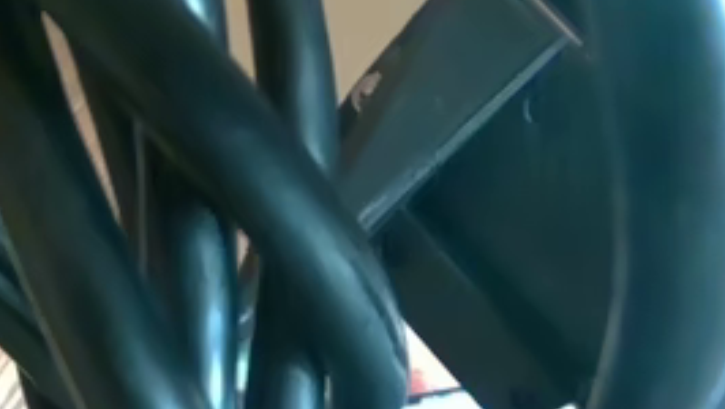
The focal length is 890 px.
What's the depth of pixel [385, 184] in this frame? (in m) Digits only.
0.128
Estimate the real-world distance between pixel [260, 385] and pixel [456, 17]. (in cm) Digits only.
9.0
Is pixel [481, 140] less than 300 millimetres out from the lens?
Yes
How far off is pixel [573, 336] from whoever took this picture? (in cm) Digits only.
17.0
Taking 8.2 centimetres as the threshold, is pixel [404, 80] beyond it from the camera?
Yes
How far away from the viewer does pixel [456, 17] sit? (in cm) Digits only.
14.2
